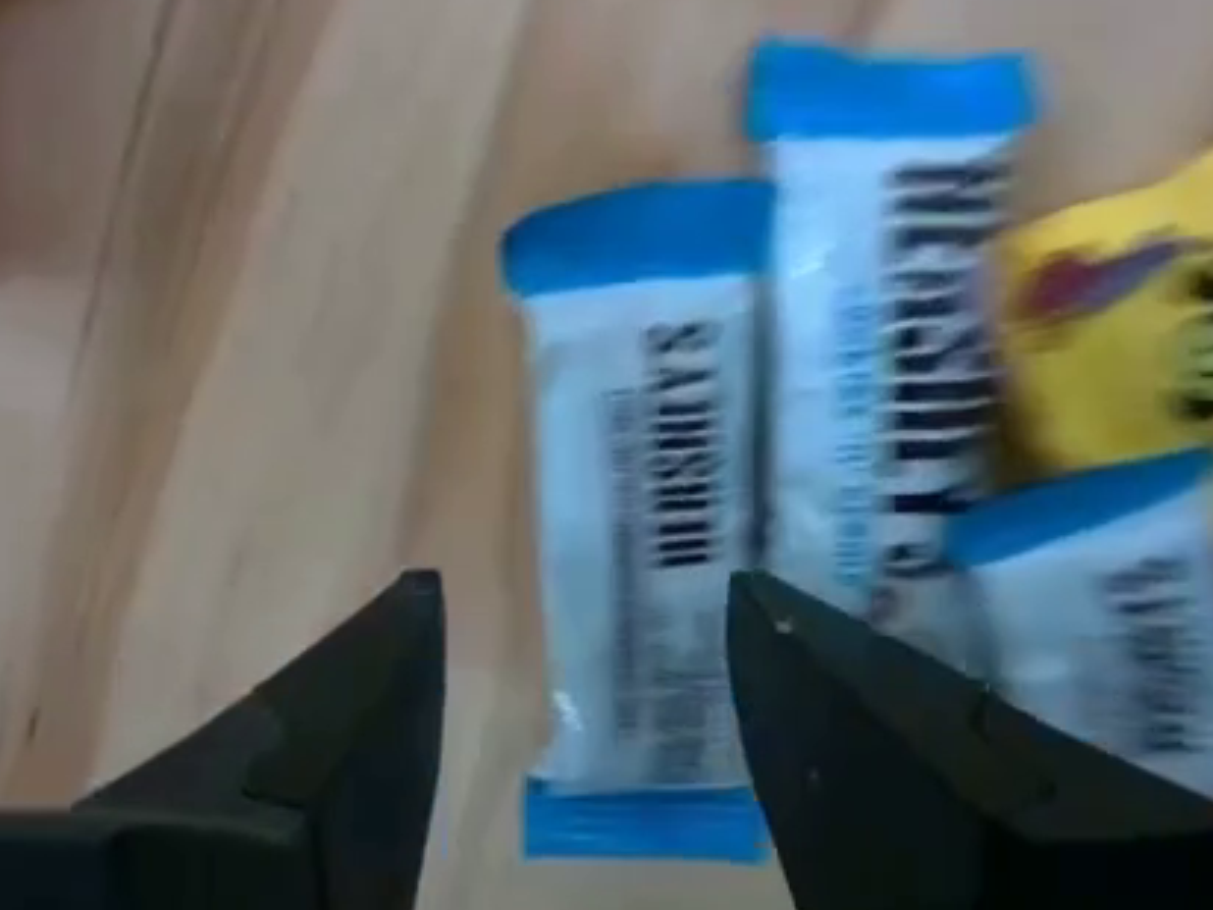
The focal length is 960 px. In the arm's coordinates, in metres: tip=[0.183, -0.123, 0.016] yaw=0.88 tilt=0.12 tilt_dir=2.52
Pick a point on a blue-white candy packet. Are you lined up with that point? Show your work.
Blue-white candy packet: at (658, 481)
Spot straight below the gripper: (583, 569)
Offset right in the picture ~ 0.010 m
Offset up in the picture ~ 0.012 m
Picture right, in the arm's axes = (cos(yaw), sin(yaw)) = (cos(0.88), sin(0.88)) = (0.637, 0.771)
Picture up, in the arm's axes = (-sin(yaw), cos(yaw)) = (-0.771, 0.637)
Move = offset right * picture right + offset up * picture up = 0.010 * (0.637, 0.771) + 0.012 * (-0.771, 0.637) = (-0.003, 0.015) m
Target = tip + move = (0.183, -0.123) + (-0.003, 0.015) = (0.180, -0.108) m
Distance to move = sqrt((-0.003)**2 + 0.015**2) = 0.015 m
Lined up (within 0.02 m)? 0.015 < 0.02, so yes
